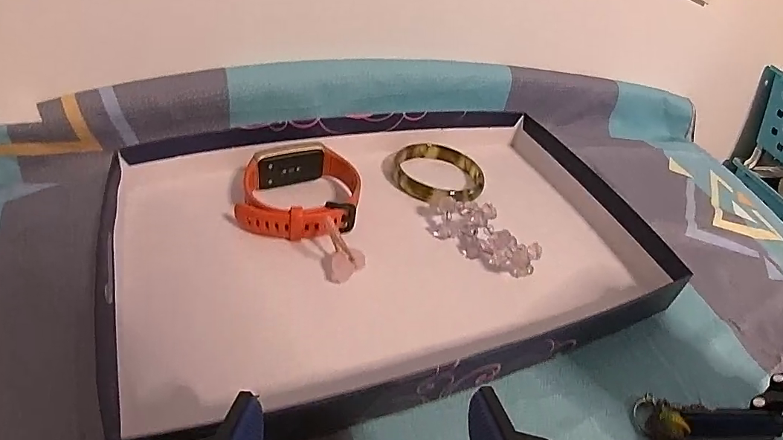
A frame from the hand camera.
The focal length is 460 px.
When the shallow white tray and the orange watch are compared by distance to the camera, the closer is the shallow white tray.
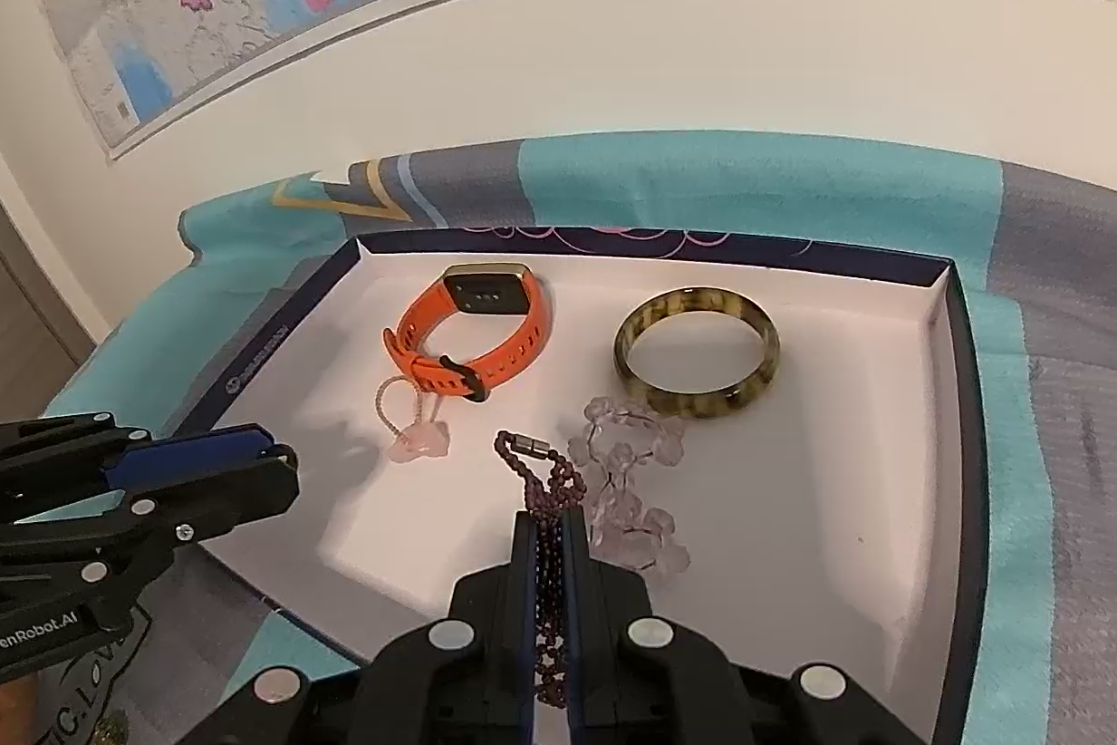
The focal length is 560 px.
When the orange watch and the pink charm @ <421, 440> are compared by distance to the camera, the closer is the pink charm.
